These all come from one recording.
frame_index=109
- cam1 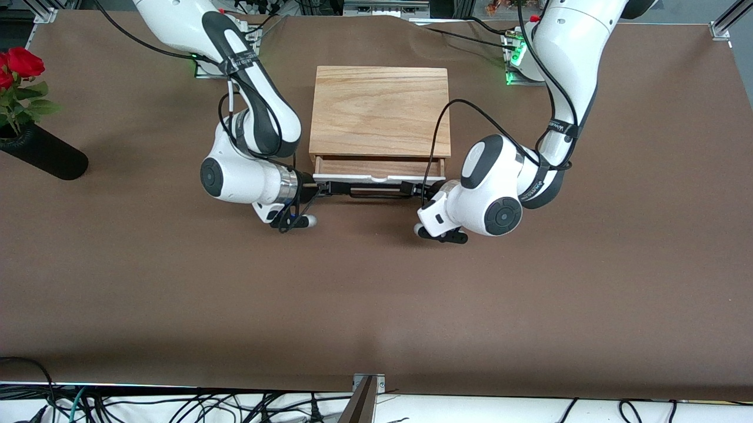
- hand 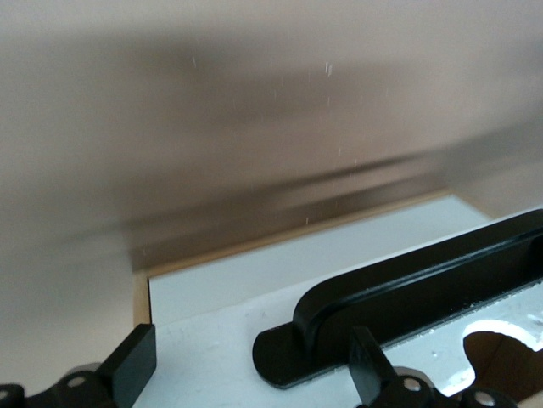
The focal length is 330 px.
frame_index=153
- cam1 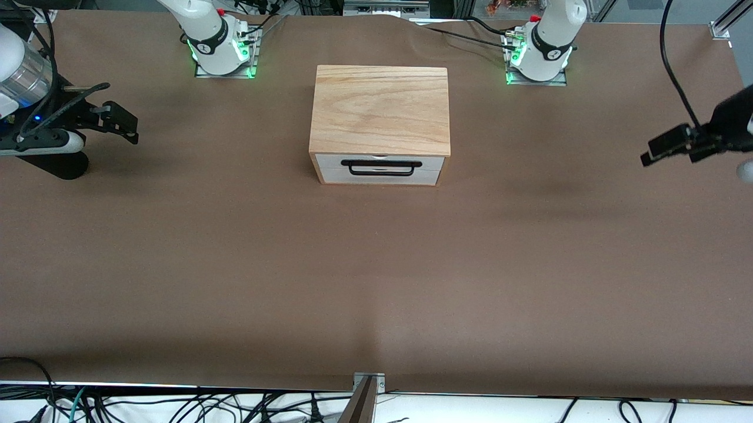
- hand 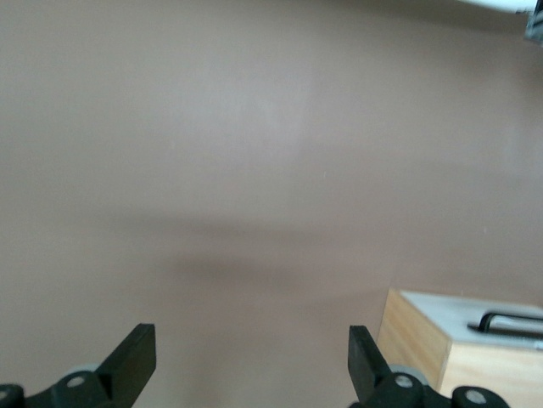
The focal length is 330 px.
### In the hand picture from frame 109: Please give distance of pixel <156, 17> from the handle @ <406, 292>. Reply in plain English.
About 0.215m.

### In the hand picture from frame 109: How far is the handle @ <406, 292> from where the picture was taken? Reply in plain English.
Approximately 0.180m.

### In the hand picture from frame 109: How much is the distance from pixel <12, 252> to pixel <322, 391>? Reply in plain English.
About 0.232m, straight-line.

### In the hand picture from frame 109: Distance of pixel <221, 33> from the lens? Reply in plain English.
It's about 0.212m away.

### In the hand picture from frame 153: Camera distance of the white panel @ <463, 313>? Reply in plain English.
It's 0.590m away.

